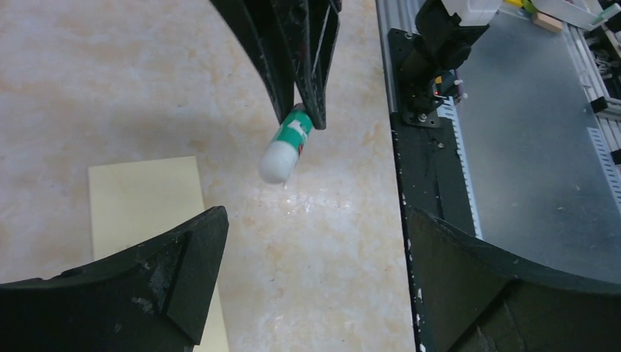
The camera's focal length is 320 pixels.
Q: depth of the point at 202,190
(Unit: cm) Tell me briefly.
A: The point at 202,190 is at a depth of 36.8cm.
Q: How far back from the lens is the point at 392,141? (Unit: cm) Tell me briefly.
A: The range from the camera to the point at 392,141 is 49.3cm.
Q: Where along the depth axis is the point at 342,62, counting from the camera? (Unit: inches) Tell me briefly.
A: The point at 342,62 sits 20.2in from the camera.
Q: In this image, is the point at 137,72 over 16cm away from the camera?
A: Yes.
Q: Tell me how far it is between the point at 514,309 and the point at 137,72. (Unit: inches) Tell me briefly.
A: A straight line from the point at 514,309 to the point at 137,72 would be 17.8in long.
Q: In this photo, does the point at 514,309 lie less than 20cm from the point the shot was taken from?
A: Yes.
